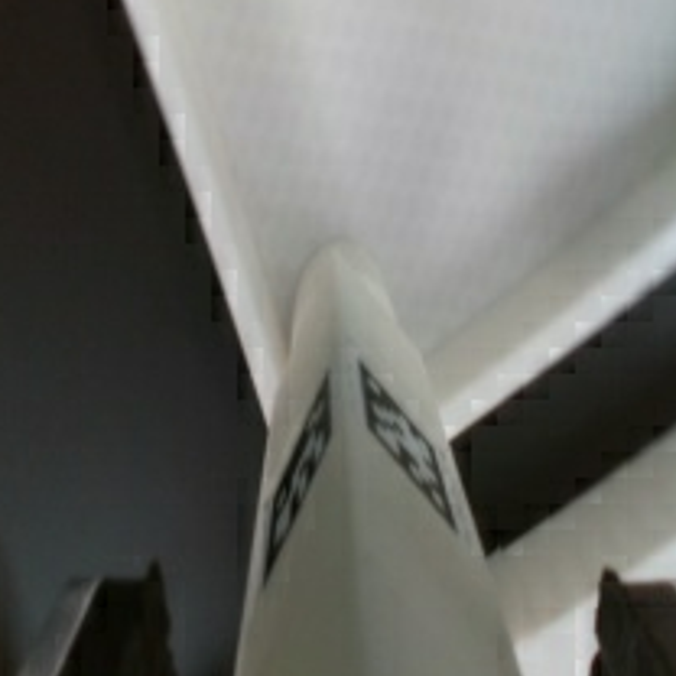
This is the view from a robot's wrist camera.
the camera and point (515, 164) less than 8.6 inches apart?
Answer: Yes.
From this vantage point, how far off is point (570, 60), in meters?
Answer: 0.163 meters.
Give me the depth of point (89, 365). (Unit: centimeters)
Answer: 17.7 centimeters.
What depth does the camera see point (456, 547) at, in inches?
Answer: 3.3 inches.
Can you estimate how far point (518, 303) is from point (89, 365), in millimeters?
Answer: 146 millimeters.
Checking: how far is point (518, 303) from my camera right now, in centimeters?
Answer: 17.2 centimeters.
